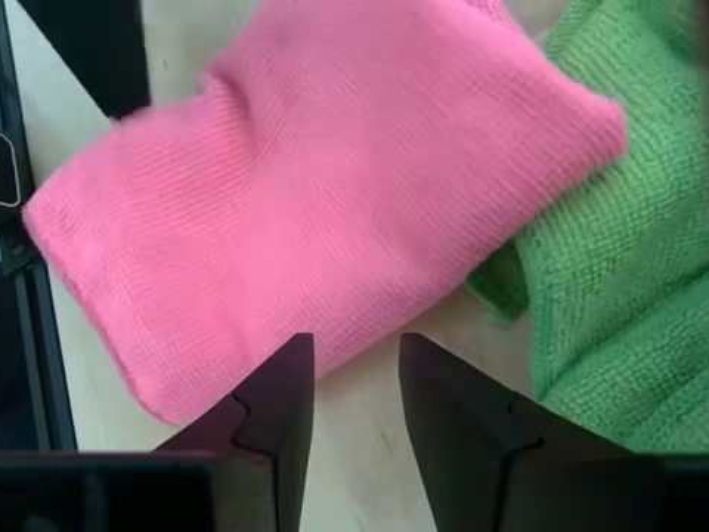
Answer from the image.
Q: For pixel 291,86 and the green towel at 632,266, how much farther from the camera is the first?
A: 2.6 centimeters
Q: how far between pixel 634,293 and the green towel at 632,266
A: 0.8 centimeters
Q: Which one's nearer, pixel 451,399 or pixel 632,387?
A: Pixel 451,399
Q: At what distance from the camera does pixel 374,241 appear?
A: 12.3 centimeters
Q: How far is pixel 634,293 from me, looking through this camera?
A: 11.5 centimeters
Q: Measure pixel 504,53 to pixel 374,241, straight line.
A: 5.1 centimeters
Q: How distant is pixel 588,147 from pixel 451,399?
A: 6.4 centimeters
